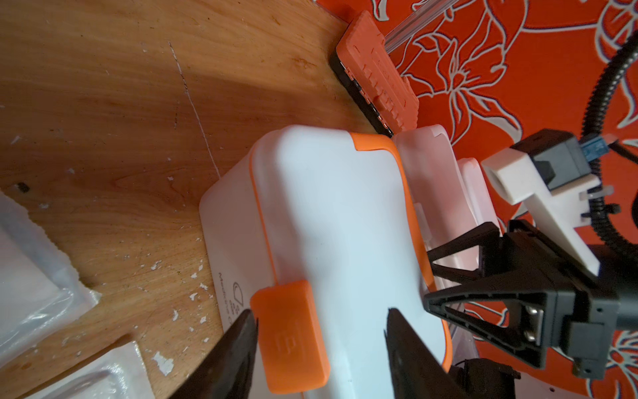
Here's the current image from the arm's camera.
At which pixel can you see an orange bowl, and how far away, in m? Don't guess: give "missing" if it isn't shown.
missing
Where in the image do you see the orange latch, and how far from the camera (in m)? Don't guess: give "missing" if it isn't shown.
(290, 332), 0.104 metres
